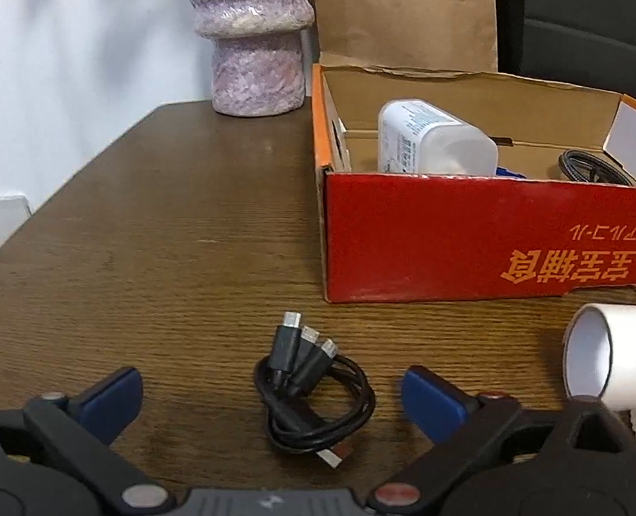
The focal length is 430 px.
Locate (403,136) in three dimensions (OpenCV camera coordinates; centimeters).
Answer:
(5.1, -7.1, 24.2)

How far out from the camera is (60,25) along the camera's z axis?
48.9cm

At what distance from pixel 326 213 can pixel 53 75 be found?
0.609 m

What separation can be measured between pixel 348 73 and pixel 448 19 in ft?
0.517

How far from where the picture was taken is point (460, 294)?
204mm

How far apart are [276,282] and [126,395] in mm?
118

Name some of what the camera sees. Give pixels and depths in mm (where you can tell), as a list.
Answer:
- coiled black USB cable (313, 399)
- box (506, 243): 184 mm
- white tape roll (613, 356): 126 mm
- clear plastic bottle (437, 142)

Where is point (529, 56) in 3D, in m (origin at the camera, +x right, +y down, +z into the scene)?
(0.225, -0.208, 0.374)

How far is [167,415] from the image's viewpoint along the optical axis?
156 mm

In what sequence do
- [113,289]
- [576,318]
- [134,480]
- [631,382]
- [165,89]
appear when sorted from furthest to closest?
[165,89]
[113,289]
[576,318]
[631,382]
[134,480]

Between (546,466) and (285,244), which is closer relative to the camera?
(546,466)

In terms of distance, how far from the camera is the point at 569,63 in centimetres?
37.1

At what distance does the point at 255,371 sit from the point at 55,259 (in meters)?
0.176

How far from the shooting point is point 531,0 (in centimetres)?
34.1

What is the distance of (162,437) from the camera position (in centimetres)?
14.8

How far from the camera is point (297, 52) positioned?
43.9 cm

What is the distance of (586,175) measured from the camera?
0.959ft

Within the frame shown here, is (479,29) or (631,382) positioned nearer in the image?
(631,382)
